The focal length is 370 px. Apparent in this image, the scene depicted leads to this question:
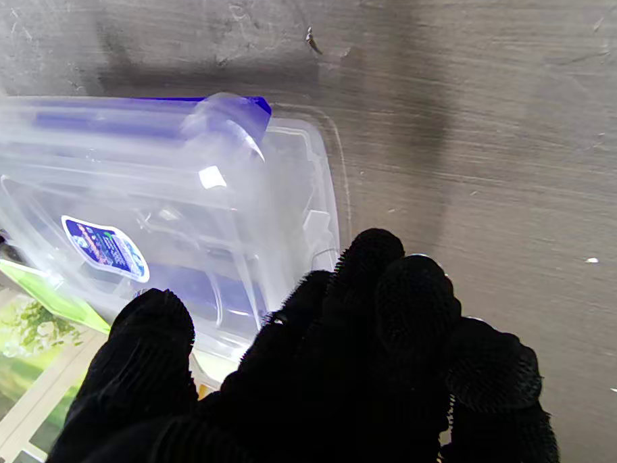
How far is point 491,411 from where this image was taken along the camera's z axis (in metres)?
0.089

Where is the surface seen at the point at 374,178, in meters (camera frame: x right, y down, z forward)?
(0.032, -0.026, 0.189)

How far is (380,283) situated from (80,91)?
0.218 metres

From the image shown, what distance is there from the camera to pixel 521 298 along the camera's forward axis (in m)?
0.214

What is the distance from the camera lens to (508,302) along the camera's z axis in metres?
0.221

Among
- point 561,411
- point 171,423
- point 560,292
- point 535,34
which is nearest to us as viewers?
point 171,423

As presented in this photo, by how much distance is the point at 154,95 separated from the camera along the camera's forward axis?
198 millimetres

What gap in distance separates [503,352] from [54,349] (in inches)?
29.09

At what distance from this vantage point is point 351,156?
0.184m

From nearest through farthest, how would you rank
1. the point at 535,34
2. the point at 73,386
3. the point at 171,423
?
the point at 171,423 → the point at 535,34 → the point at 73,386

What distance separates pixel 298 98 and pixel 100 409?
14.3 cm

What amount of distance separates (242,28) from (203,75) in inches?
1.35

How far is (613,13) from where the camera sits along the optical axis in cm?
11.6

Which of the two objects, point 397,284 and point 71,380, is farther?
point 71,380

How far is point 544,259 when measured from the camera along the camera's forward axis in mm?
189

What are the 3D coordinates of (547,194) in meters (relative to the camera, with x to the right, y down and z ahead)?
(0.098, -0.015, 0.164)

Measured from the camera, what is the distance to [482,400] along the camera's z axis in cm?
8.7

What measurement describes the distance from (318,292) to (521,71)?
10.1 centimetres

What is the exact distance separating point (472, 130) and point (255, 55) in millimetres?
95

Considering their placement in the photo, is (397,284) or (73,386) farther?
(73,386)

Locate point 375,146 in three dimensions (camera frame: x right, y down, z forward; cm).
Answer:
(3.0, -3.8, 17.5)

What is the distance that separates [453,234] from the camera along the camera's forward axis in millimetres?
197
